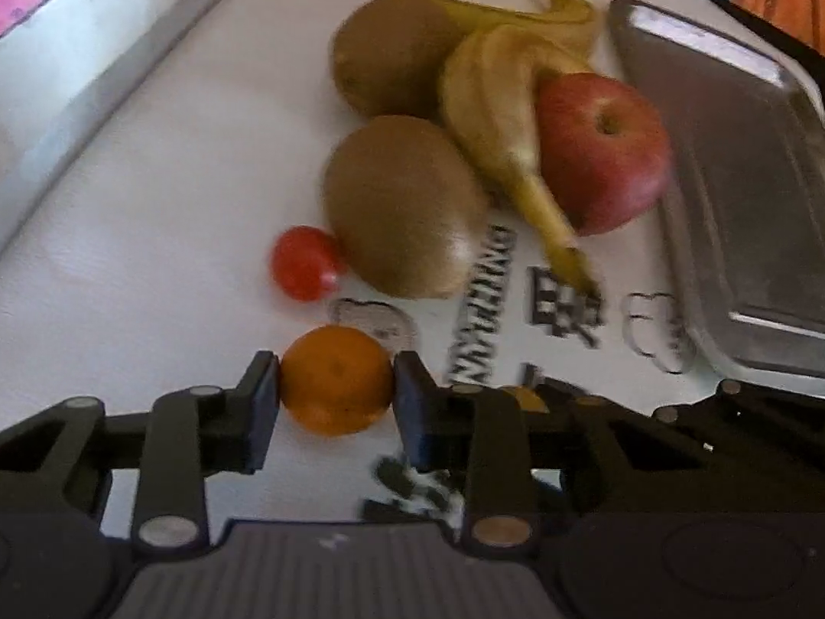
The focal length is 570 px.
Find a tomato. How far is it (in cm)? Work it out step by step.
Pixel: (305, 264)
Opposite edges: (279, 235), (331, 291)
Apparent size = sqrt((331 - 279)**2 + (291 - 235)**2) = 76 px
True size ~ 2.5 cm
Depth = focal length * true size / apparent size = 570 * 2.5 / 76 = 18.8 cm
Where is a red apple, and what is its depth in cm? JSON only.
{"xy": [603, 153], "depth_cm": 19.2}
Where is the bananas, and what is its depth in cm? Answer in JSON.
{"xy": [508, 111], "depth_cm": 18.5}
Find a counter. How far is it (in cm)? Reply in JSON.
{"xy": [118, 280], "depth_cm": 18.5}
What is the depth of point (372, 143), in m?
0.18
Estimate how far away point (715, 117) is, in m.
0.31
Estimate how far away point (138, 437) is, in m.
0.09
